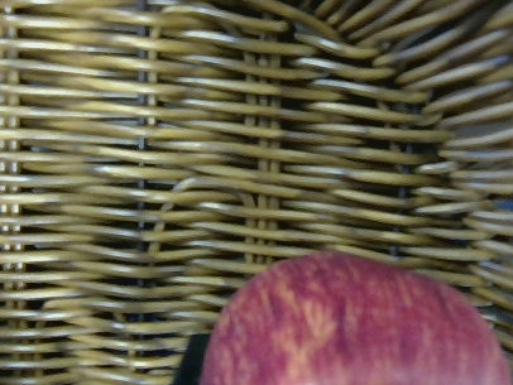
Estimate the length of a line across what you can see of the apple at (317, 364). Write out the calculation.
Real size ≈ 5.6 cm
Endpoints: (204, 364), (508, 364)
Size in the image = 508 - 204 = 304 px
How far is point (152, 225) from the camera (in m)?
0.15
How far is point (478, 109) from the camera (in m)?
0.14
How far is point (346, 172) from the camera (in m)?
0.15
